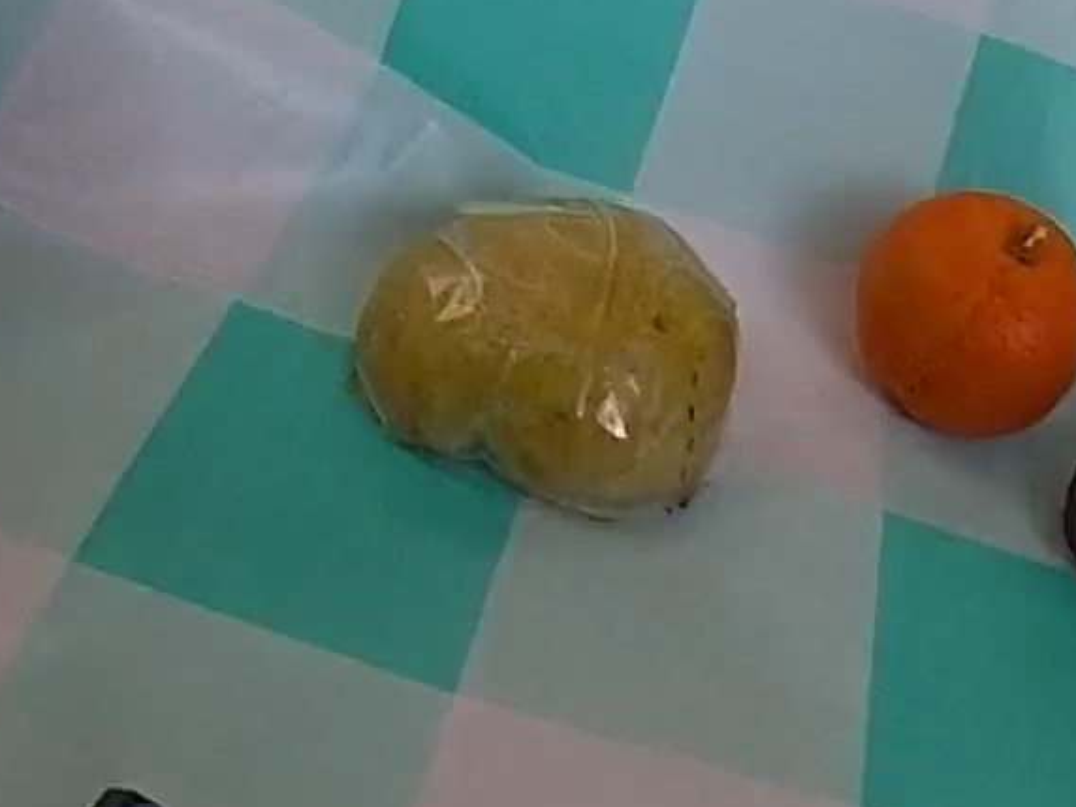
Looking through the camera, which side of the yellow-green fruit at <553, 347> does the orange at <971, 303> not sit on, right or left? left
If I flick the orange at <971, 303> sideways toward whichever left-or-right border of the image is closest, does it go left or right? right
